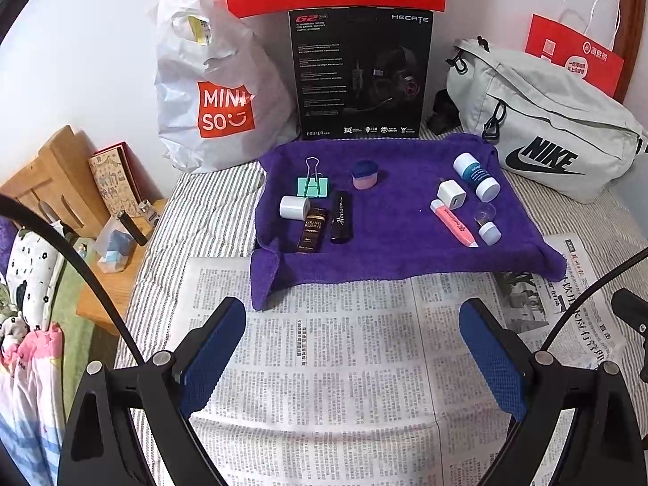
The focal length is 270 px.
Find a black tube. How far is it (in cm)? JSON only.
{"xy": [339, 217], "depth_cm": 32.9}
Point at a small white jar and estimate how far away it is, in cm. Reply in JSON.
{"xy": [489, 233], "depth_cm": 30.2}
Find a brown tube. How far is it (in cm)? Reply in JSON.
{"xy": [311, 229], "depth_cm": 32.1}
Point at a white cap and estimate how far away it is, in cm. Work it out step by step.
Pixel: (294, 208)
Edge pixels: (279, 206), (310, 209)
Apparent span = sqrt((310 - 279)^2 + (209 - 206)^2) = 31 px
Physical span: about 3.8 cm
Distance = focal length * physical span / apparent span = 270 * 3.8 / 31 = 33.1 cm
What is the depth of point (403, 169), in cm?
40.3
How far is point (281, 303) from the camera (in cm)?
27.4
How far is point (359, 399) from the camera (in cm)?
20.9
